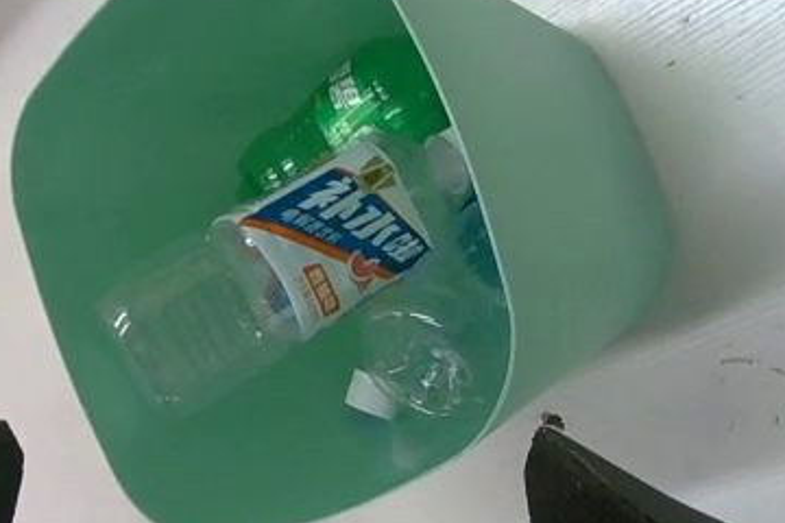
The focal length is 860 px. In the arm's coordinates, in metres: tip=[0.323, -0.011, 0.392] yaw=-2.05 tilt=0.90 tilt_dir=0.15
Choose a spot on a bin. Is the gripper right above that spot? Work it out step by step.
Bin: pixel (153, 73)
Spot straight below the gripper: (719, 265)
Offset right in the image ≈ -0.206 m
Offset up in the image ≈ 0.090 m
Image right, in the arm's axes = (cos(yaw), sin(yaw)) = (cos(-2.05), sin(-2.05)) = (-0.461, -0.887)
Image up, in the arm's axes = (-sin(yaw), cos(yaw)) = (0.887, -0.461)
Move = offset right × image right + offset up × image up = -0.206 × (-0.461, -0.887) + 0.090 × (0.887, -0.461) = (0.175, 0.141) m
New position = tip + move = (0.323, -0.011) + (0.175, 0.141) = (0.498, 0.130) m
Distance to move = √(0.175² + 0.141²) = 0.225 m
Lined up (within 0.02 m)? 0.225 ≥ 0.02, so no
